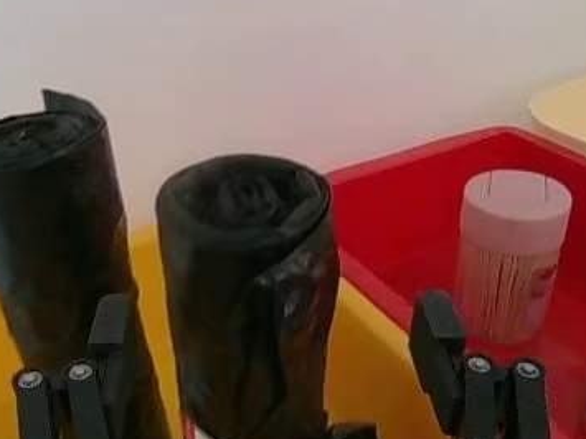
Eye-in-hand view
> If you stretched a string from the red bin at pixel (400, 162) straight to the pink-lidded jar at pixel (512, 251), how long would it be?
About 0.102 meters.
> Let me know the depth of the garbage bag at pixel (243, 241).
About 0.140 meters.
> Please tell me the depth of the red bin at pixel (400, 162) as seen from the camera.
About 0.390 meters.
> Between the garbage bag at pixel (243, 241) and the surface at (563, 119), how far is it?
About 0.385 meters.
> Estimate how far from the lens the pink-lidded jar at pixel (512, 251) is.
About 0.310 meters.
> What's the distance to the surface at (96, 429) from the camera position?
About 0.130 meters.
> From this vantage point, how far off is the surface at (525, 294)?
About 0.323 meters.
